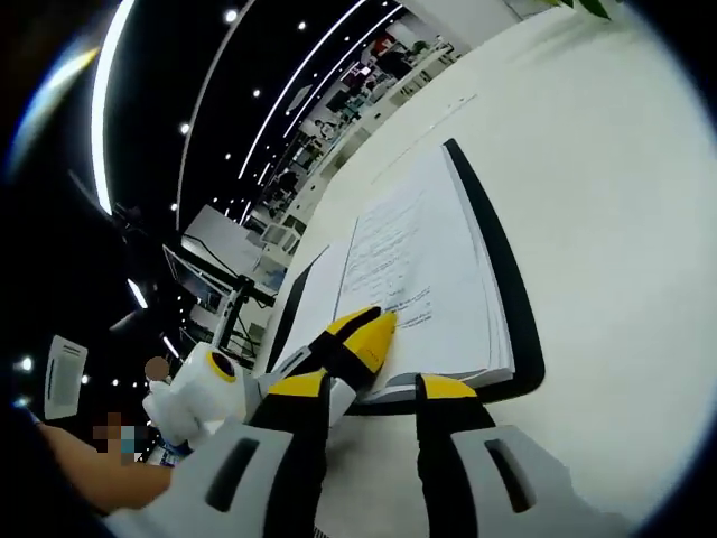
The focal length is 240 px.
Operator: Looking at this photo, what's the depth of the printed page at [426, 258]?
Robot: 0.188 meters.
Operator: Give the 3D distance separating the printed page at [426, 258] and the surface at [555, 189].
Robot: 0.117 meters.
Operator: Less than 0.3 meters from the camera: is that where the surface at [555, 189] is?
Robot: Yes.
Operator: Which of these two is further from the camera: the surface at [223, 238], the surface at [487, 391]?
Robot: The surface at [223, 238].
